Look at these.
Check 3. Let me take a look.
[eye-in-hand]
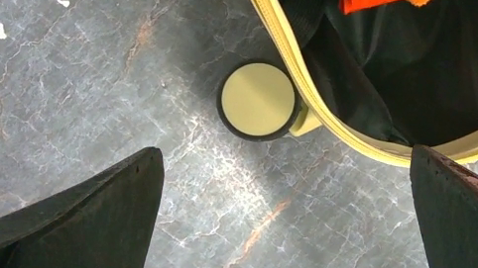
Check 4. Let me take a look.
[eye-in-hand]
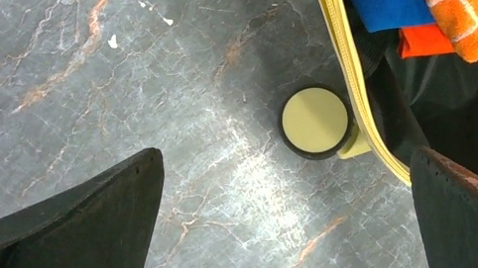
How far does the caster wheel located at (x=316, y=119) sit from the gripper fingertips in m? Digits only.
0.160

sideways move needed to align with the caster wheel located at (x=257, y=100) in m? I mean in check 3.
left by 0.018

